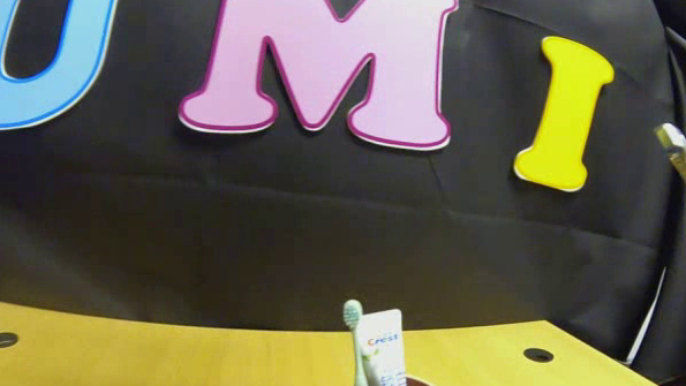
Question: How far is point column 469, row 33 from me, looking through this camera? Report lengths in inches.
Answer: 19.5

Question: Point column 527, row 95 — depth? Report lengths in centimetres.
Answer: 52.9

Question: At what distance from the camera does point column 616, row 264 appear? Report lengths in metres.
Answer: 0.635

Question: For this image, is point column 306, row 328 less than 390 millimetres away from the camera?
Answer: No

